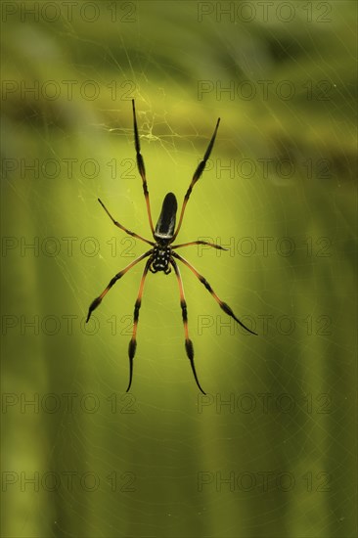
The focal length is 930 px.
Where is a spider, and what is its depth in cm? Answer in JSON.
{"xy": [162, 251], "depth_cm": 36.9}
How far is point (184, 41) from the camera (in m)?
0.371
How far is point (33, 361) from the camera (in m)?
0.377
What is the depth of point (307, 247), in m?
0.380
